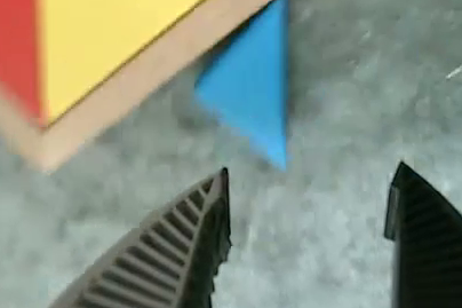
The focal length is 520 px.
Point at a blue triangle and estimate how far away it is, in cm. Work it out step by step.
Location: (253, 78)
Edges: (197, 78), (288, 80)
Apparent size = √((288 − 197)² + (80 − 78)²) = 91 px
True size ≈ 2.4 cm
Distance = focal length × true size ÷ apparent size = 520 × 2.4 ÷ 91 = 13.7 cm
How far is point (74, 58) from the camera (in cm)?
13.4
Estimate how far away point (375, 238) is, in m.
0.172
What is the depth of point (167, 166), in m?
0.155
